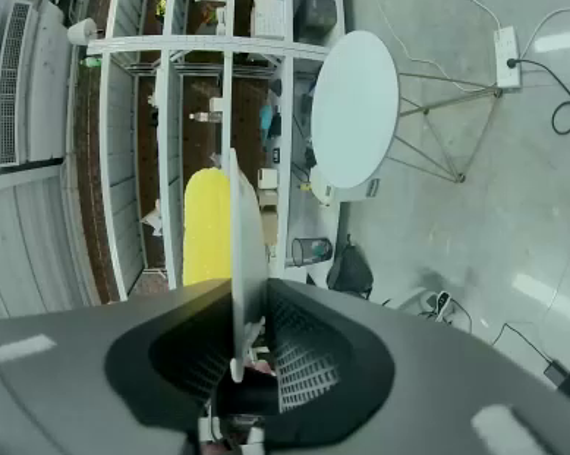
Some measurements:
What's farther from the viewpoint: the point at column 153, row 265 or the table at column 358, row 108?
point at column 153, row 265

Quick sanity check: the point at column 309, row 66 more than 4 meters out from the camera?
No

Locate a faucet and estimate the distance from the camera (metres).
Faucet not visible

